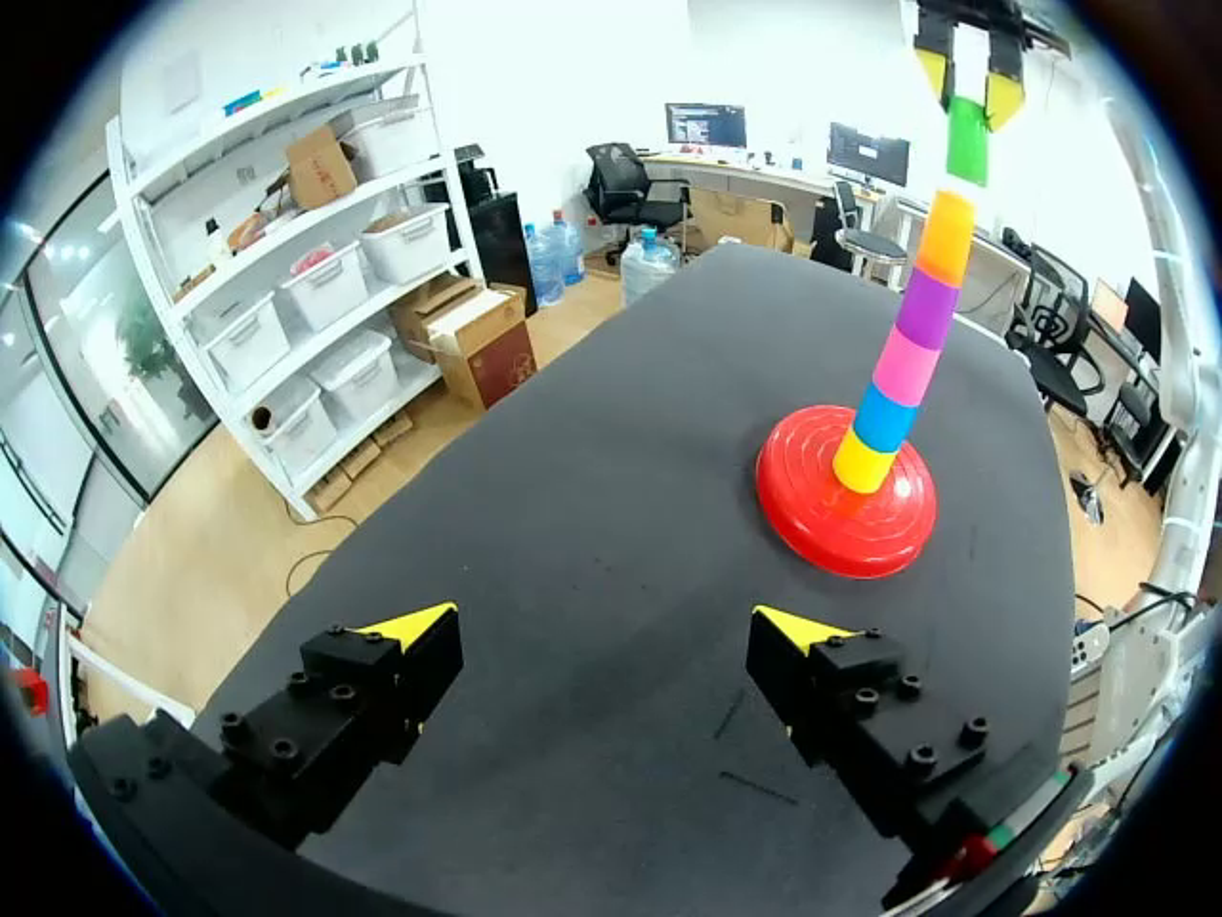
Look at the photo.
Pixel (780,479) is 2.4 cm above the table.
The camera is 26.3 cm above the table.
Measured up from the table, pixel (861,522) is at 2.3 cm.
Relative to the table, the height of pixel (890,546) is 2.1 cm.
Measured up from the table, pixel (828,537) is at 2.2 cm.
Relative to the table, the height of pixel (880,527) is 2.3 cm.
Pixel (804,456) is 2.5 cm above the table.
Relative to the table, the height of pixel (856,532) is 2.3 cm.
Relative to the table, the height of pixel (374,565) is 0.0 cm.
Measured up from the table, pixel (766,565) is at 0.0 cm.
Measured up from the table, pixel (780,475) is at 2.5 cm.
